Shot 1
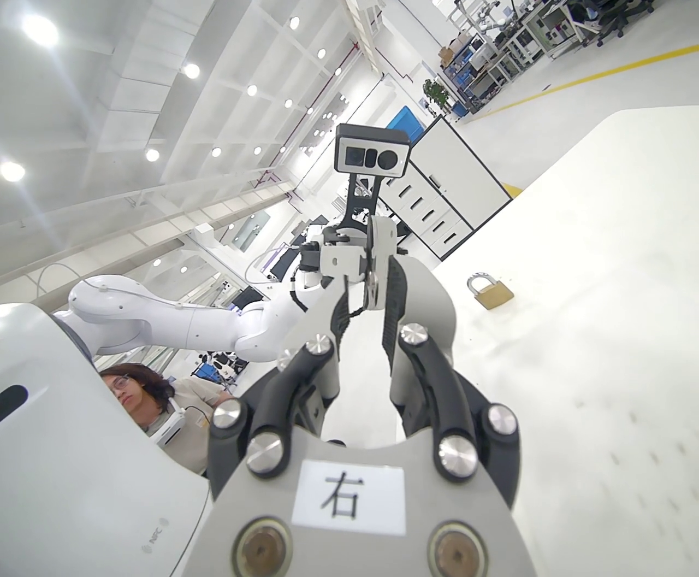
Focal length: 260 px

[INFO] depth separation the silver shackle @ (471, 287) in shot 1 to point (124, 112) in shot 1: 2.27 m
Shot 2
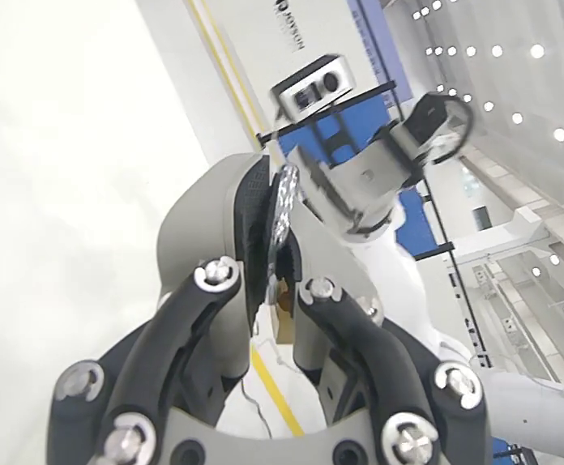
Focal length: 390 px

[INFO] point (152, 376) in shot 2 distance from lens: 0.07 m
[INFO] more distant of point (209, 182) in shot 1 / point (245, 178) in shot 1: point (245, 178) in shot 1
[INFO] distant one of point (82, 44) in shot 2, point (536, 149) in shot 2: point (536, 149) in shot 2
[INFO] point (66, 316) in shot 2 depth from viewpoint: 0.31 m
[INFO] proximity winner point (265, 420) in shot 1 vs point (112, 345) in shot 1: point (265, 420) in shot 1
